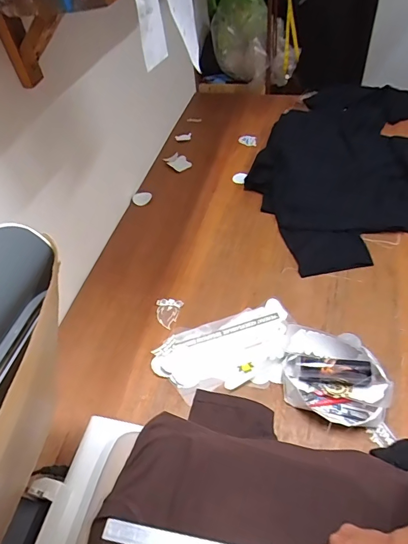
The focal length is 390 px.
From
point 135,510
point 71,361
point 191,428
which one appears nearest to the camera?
point 135,510

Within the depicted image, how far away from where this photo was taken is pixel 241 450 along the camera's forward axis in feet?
1.997

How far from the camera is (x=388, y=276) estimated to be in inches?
37.01

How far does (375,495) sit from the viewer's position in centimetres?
57.5

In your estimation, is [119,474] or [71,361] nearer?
[119,474]

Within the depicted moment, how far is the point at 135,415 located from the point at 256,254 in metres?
0.495

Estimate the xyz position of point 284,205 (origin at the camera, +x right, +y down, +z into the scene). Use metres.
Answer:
(0.232, -0.192, 1.117)

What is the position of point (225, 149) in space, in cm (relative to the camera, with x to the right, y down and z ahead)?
(7.3, -42.7, 134.2)

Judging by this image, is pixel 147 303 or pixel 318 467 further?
pixel 147 303

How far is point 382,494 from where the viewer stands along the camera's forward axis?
1.906 feet

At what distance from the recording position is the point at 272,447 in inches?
24.42

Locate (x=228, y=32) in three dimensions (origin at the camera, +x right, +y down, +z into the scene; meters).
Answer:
(0.093, -0.924, 1.488)

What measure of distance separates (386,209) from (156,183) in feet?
2.347

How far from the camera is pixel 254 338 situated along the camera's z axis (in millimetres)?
855

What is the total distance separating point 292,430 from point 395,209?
0.779 m

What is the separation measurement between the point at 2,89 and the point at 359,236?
0.930 m

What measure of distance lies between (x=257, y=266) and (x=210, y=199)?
0.310 meters

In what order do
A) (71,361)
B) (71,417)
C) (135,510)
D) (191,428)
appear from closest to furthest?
(135,510)
(191,428)
(71,417)
(71,361)

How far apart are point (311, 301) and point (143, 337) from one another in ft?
1.323

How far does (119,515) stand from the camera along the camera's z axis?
55.5cm

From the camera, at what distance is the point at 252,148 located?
52.40 inches

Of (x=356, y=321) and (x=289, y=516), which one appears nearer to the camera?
(x=289, y=516)

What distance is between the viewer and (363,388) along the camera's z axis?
729 mm
